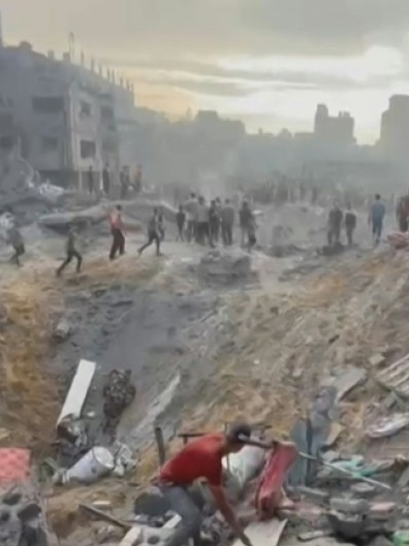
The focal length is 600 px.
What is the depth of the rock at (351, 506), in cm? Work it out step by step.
Edges: (329, 504), (368, 506)
True size ≈ 31.6 cm
Size in pixels = sqrt((368 - 329)^2 + (506 - 504)^2) = 39 px
Depth = focal length * true size / size in pixels = 600 * 31.6 / 39 = 486.2 cm
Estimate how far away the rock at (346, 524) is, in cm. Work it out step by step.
Edges: (326, 517), (367, 525)
True size ≈ 30.3 cm
Size in pixels = sqrt((367 - 326)^2 + (525 - 517)^2) = 42 px
Depth = focal length * true size / size in pixels = 600 * 30.3 / 42 = 432.9 cm
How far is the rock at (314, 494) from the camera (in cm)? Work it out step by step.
Edges: (292, 488), (329, 499)
True size ≈ 35.2 cm
Size in pixels = sqrt((329 - 292)^2 + (499 - 488)^2) = 39 px
Depth = focal length * true size / size in pixels = 600 * 35.2 / 39 = 541.5 cm
